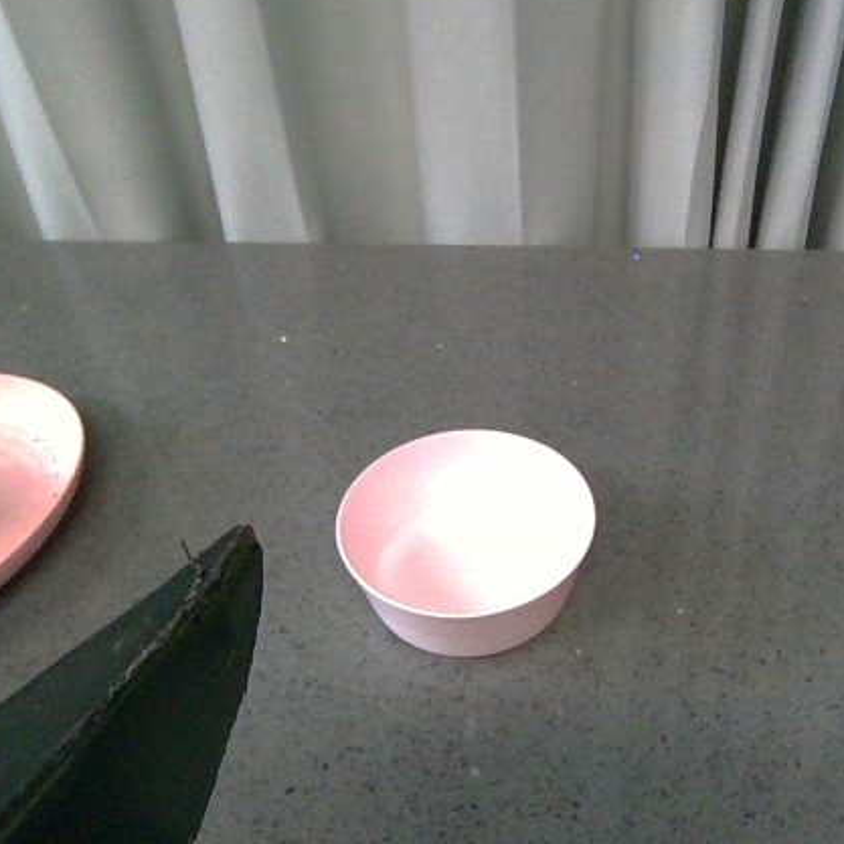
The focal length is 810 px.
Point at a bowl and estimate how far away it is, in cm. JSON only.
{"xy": [462, 531], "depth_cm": 42.9}
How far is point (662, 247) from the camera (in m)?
0.752
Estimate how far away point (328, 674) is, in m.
0.357
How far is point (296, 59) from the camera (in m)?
0.666
